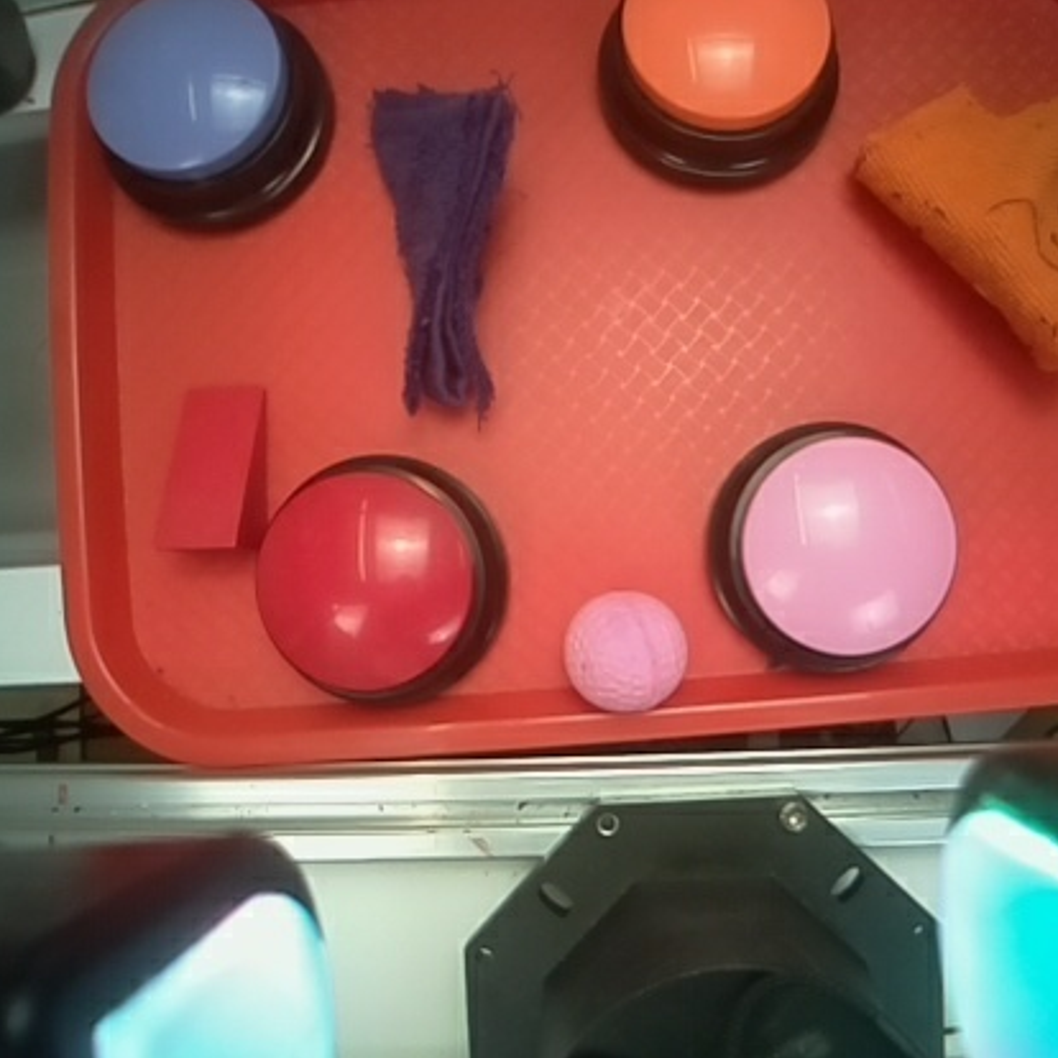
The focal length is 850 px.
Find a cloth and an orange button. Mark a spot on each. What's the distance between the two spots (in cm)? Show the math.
Cloth: pixel (1010, 221), depth ≈ 26.8 cm
Orange button: pixel (724, 47), depth ≈ 26.3 cm
Gap in the image plane ≈ 10.8 cm
Depth gap = 26.8 - 26.3 = 0.5 cm
Distance = sqrt(gap in the image plane^2 + depth gap^2) = sqrt(10.8^2 + 0.5^2) = 10.8 cm
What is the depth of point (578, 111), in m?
0.299
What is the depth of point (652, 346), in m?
0.299
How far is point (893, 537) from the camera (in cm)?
27.0
